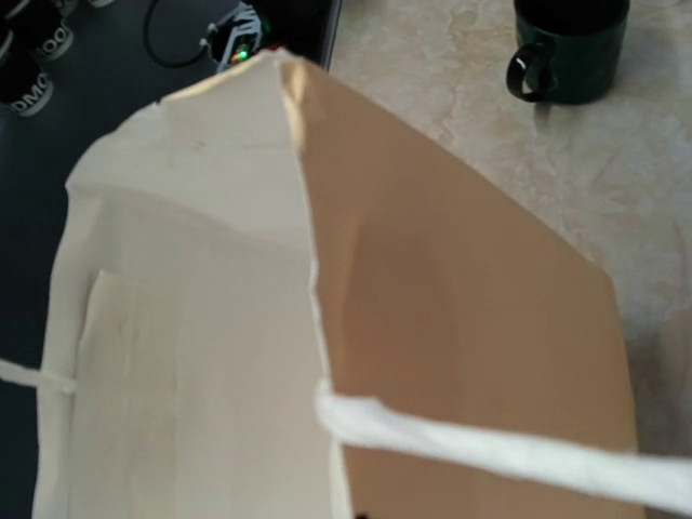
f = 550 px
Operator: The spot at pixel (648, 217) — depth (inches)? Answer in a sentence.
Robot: From where the picture was taken, the spot at pixel (648, 217) is about 14.9 inches away.
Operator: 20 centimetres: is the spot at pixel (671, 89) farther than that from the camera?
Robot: yes
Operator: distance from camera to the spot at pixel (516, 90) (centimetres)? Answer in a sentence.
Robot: The spot at pixel (516, 90) lies at roughly 40.2 centimetres from the camera.
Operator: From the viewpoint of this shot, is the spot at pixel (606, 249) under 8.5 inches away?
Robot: no
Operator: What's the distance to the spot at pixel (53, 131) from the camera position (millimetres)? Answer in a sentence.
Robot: The spot at pixel (53, 131) appears at a camera distance of 625 millimetres.
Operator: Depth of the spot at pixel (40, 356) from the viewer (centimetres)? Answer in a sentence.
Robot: Relative to the camera, the spot at pixel (40, 356) sits at a depth of 48.7 centimetres.
